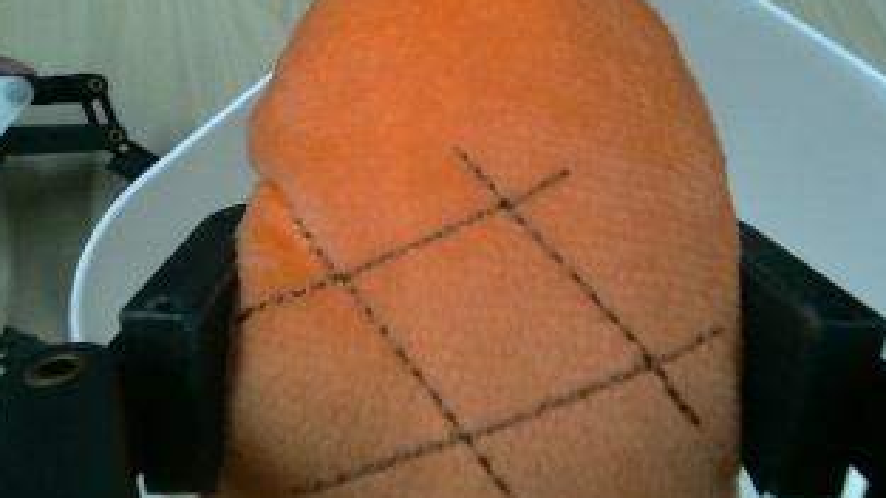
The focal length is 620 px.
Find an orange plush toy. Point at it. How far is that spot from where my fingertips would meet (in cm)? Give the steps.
Where the fingertips would meet: pixel (455, 230), depth ≈ 11.2 cm
Orange plush toy: pixel (488, 224), depth ≈ 6.8 cm
Ahead = object depth - fingertip depth = 6.8 - 11.2 = -4.4 cm
Right of the fingertips ≈ 0.0 cm
Down from the fingertips ≈ -0.3 cm
Distance = √(ahead² + right² + down²) = √((-4.4)² + 0.0² + (-0.3)²) = 4.4 cm
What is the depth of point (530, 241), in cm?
6.7
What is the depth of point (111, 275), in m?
0.144
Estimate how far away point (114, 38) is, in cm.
33.4
